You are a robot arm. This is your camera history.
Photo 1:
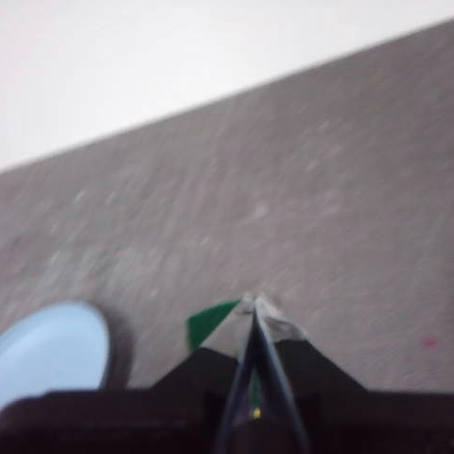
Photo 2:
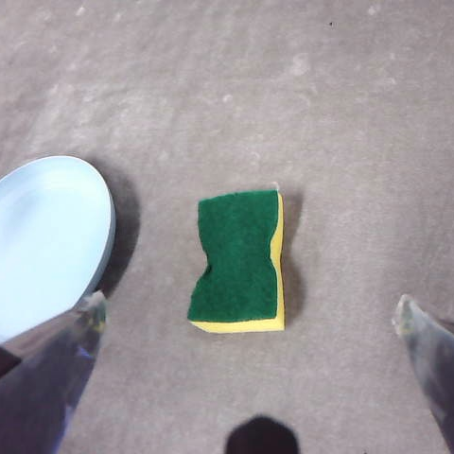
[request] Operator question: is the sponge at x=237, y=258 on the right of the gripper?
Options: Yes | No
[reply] No
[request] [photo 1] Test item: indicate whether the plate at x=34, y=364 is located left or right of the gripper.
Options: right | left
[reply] left
